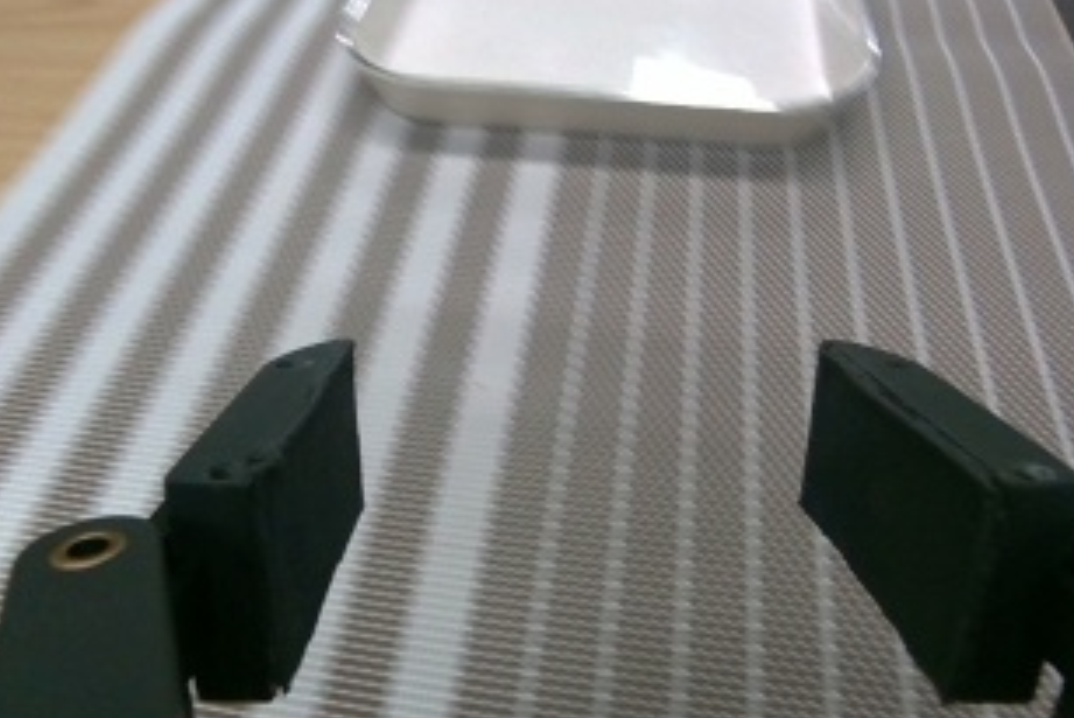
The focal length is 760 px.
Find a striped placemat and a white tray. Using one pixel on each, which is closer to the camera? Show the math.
Striped placemat: pixel (599, 607), depth ≈ 13.9 cm
White tray: pixel (687, 33), depth ≈ 24.5 cm
Compare the depths: 13.9 < 24.5
Closer to the camera: striped placemat
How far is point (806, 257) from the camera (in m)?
0.19
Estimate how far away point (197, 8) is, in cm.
26.6
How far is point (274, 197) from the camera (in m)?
0.21
